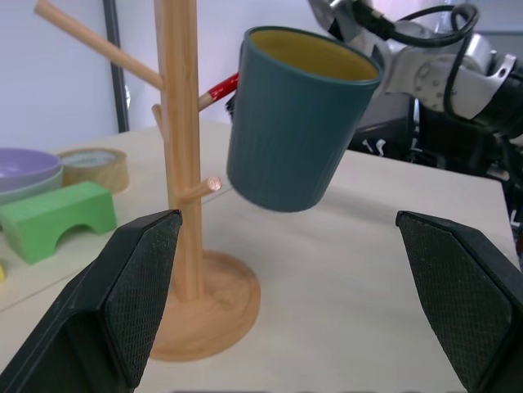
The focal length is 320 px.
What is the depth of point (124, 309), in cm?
6.4
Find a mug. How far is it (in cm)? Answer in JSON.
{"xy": [307, 86], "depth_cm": 17.2}
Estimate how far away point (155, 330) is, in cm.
8.0
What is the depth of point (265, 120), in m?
0.191
